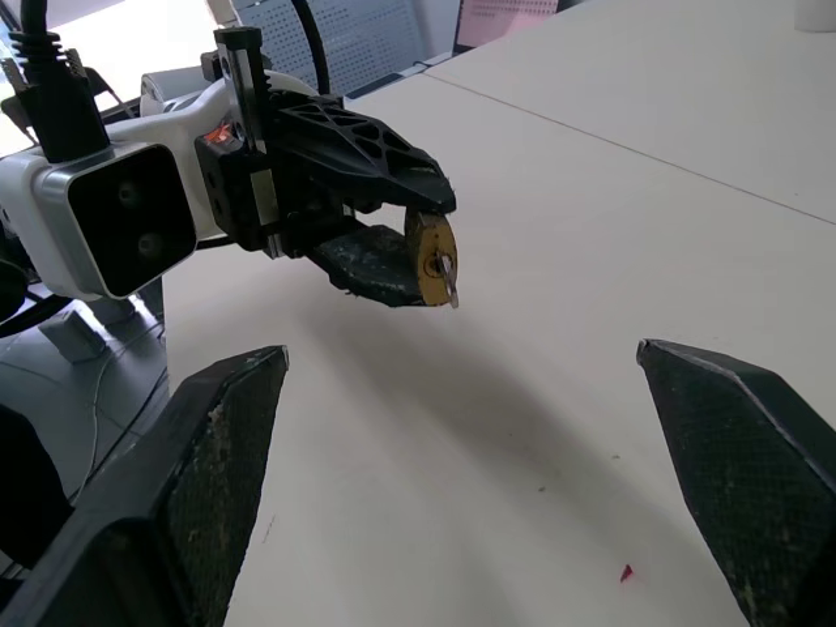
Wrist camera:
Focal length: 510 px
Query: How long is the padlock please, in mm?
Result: 26
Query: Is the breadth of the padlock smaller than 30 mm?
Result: Yes.
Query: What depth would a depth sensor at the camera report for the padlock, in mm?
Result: 141
